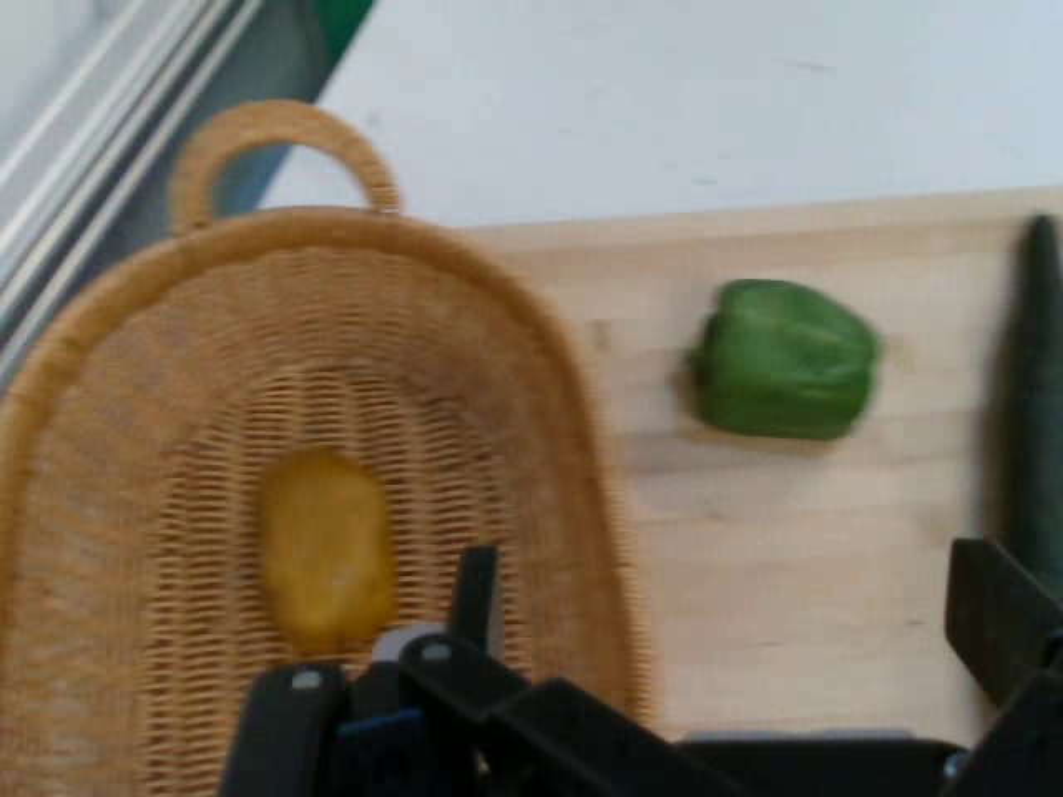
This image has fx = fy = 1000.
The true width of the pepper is 9 cm.
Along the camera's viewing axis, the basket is 45 cm out.
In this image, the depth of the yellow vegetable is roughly 42 cm.
